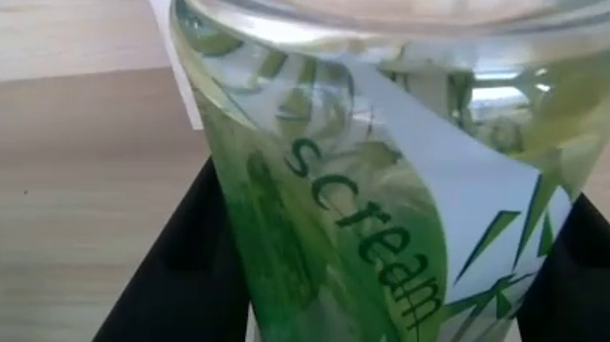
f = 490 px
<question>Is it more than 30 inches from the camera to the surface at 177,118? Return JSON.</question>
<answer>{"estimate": false}</answer>
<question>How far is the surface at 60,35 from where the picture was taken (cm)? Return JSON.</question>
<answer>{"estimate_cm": 39.3}</answer>
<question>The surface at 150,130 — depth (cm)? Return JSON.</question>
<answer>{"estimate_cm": 37.4}</answer>
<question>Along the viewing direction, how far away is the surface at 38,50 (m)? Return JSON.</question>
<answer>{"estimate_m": 0.406}</answer>
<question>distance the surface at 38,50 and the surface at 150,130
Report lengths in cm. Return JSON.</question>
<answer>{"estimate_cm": 12.7}</answer>
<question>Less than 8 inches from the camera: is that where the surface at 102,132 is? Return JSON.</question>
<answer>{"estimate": false}</answer>
